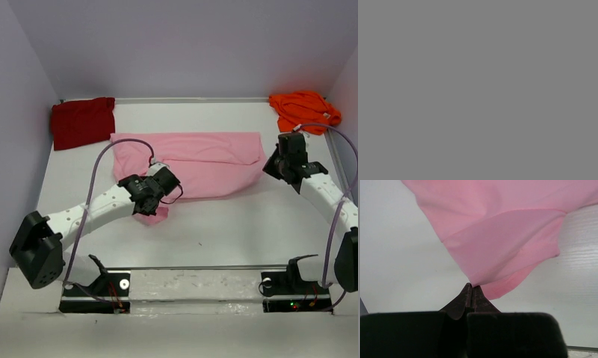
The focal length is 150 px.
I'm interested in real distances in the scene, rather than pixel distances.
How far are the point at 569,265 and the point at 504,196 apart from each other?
12.9 centimetres

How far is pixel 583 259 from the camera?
0.192m

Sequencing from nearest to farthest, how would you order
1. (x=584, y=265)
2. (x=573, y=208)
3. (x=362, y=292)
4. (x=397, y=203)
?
(x=573, y=208) → (x=584, y=265) → (x=397, y=203) → (x=362, y=292)

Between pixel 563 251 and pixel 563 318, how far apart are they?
10.8 centimetres

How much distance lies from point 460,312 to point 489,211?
15.9 centimetres

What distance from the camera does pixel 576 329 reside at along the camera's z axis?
0.745 ft

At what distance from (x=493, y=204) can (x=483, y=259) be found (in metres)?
0.078

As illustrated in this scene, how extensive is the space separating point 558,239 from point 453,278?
18.0 cm

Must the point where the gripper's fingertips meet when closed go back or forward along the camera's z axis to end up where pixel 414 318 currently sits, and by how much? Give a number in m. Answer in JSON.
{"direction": "back", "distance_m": 0.116}

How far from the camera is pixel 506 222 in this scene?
19.2cm

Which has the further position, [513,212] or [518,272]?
[518,272]

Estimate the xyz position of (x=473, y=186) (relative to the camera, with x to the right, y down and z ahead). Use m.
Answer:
(-0.008, -0.111, 0.189)

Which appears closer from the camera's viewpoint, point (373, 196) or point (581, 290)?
point (581, 290)

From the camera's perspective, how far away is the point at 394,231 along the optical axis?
10.66 inches

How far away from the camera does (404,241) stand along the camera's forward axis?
0.272 meters

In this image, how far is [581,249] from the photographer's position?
0.620 feet

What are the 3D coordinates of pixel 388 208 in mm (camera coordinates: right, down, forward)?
(-163, -113, 258)

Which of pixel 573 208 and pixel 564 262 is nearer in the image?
pixel 573 208

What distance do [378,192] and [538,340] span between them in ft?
1.085

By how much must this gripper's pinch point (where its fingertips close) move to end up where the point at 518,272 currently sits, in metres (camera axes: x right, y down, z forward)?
(0.064, -0.014, 0.066)

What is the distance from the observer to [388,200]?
0.827ft

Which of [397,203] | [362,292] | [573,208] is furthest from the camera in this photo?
[362,292]

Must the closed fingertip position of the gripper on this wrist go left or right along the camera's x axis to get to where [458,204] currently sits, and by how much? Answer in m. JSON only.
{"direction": "left", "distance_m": 0.025}

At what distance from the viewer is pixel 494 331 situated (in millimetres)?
31

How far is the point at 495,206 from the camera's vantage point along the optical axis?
191 mm

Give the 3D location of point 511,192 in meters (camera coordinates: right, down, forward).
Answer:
(0.040, -0.098, 0.179)

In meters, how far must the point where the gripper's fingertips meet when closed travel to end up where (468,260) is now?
0.093
